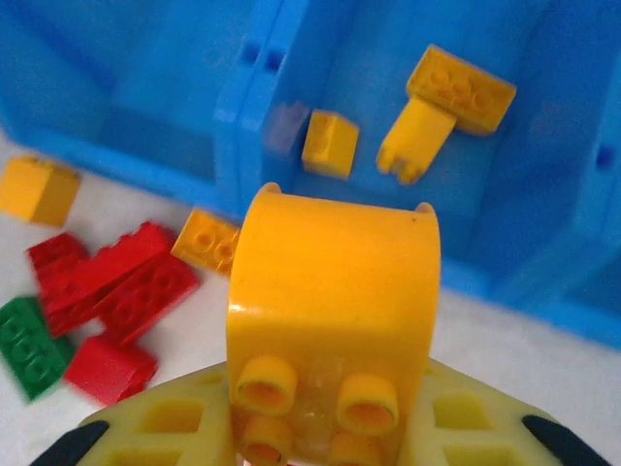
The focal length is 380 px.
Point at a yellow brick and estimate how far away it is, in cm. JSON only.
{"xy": [328, 152], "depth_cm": 23.9}
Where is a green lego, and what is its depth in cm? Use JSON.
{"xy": [37, 358], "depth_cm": 24.6}
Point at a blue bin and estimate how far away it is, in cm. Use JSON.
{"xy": [160, 96], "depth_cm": 28.3}
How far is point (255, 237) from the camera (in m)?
0.06
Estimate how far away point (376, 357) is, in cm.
6.0
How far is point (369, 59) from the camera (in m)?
0.28
